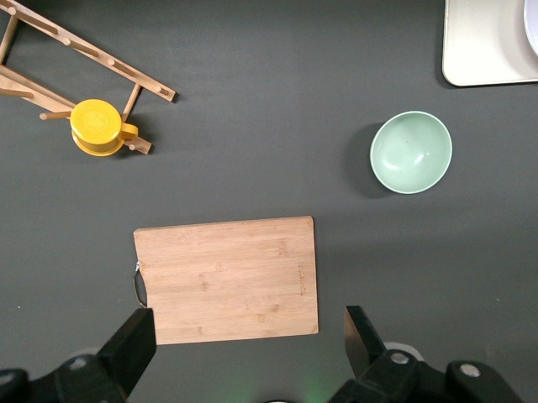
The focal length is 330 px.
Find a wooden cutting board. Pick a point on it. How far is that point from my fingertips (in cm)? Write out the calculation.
Where the fingertips would meet: at (251, 328), depth ≈ 16.4 cm
Wooden cutting board: at (236, 280), depth ≈ 61.7 cm
Forward = object depth - fingertip depth = 61.7 - 16.4 = 45.3 cm
Right of the fingertips ≈ -5.6 cm
Down from the fingertips ≈ 8.1 cm
Straight-line distance = √(forward² + right² + down²) = √(45.3² + (-5.6)² + 8.1²) = 46.4 cm
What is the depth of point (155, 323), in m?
0.64
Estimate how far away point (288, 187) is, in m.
0.59
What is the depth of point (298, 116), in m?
0.57
